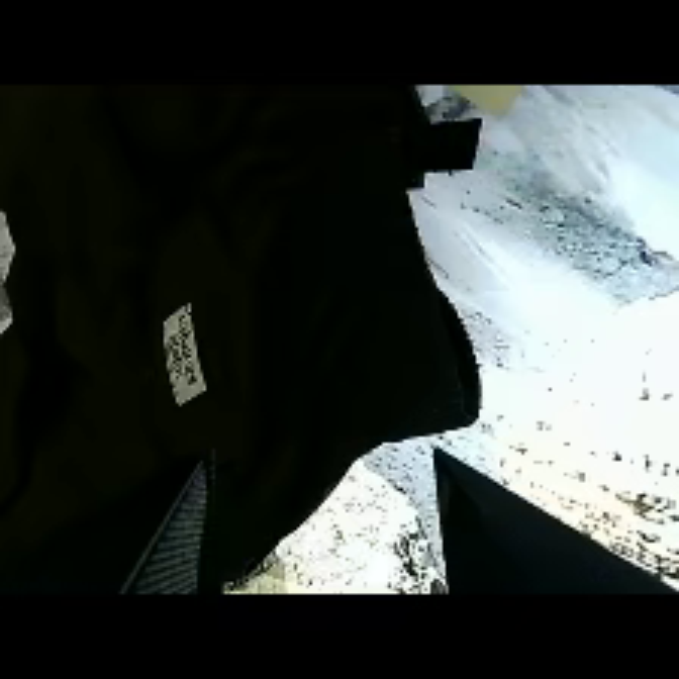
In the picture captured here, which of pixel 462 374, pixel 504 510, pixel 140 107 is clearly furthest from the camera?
pixel 140 107

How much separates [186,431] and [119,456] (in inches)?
2.98

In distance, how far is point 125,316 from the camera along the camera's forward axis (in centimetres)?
44.4

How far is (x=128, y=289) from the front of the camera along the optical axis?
0.44 m

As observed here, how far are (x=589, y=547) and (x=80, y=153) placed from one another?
0.42 meters

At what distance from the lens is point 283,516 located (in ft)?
1.18

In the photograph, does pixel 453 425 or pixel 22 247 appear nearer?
pixel 453 425

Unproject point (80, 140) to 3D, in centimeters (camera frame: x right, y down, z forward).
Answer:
(-13.8, -15.1, 44.5)

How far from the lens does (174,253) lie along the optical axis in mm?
415

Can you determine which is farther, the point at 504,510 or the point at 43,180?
the point at 43,180

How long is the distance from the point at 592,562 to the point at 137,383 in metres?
0.36

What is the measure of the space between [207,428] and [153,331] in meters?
0.08

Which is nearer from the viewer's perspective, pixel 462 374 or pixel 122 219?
pixel 462 374

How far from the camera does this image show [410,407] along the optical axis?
319 mm

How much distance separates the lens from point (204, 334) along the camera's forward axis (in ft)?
1.26

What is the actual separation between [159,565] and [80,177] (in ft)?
1.26

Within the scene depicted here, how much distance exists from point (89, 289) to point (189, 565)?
347 mm

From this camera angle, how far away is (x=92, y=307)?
45.8cm

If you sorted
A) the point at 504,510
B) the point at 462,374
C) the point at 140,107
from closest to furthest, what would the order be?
1. the point at 504,510
2. the point at 462,374
3. the point at 140,107

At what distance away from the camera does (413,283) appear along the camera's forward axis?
318mm

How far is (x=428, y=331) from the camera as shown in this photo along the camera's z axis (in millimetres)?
313

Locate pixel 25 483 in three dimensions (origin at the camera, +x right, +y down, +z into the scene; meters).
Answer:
(-0.195, 0.077, 0.502)

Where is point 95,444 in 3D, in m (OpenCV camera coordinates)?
(-0.134, 0.045, 0.465)
